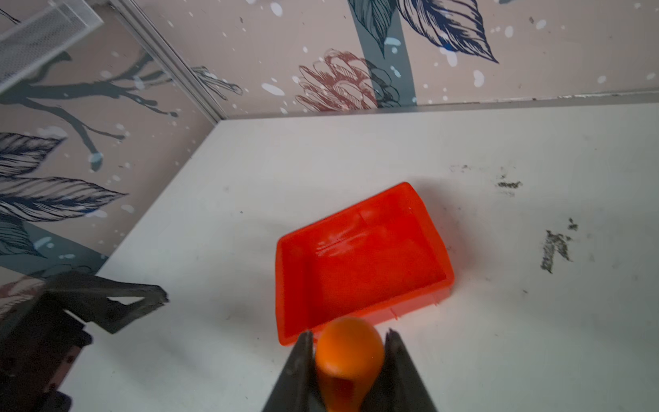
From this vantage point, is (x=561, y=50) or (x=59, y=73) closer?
(x=561, y=50)

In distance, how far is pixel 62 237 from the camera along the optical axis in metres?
0.654

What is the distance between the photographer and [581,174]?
0.302 meters

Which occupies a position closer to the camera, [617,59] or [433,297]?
[433,297]

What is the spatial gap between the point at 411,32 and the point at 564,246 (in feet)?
1.209

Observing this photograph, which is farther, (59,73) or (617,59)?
(59,73)

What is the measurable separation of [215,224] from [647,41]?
717 millimetres

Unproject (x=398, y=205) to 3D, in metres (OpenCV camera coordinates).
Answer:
(0.093, -0.002, 0.354)

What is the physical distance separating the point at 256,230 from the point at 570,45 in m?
0.553

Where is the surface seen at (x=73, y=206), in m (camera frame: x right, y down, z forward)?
(-0.580, -0.003, 0.659)

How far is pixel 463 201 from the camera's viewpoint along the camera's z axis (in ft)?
1.154

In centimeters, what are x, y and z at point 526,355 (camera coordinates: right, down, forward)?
(18.6, 13.1, 24.6)

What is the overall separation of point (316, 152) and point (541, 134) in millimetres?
377

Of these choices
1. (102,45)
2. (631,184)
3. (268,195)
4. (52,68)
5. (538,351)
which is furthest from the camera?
(102,45)

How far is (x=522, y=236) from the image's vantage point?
29.8cm

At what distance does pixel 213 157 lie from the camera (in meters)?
0.721

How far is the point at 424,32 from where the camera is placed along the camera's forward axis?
41.9 centimetres

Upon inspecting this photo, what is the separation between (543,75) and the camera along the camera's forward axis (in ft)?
1.252

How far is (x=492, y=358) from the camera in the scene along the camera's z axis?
25.7cm

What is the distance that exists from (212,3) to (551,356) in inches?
29.98

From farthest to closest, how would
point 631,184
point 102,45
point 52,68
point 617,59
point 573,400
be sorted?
point 102,45
point 52,68
point 617,59
point 631,184
point 573,400

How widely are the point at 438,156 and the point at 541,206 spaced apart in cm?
15.3

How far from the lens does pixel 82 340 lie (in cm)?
26.0
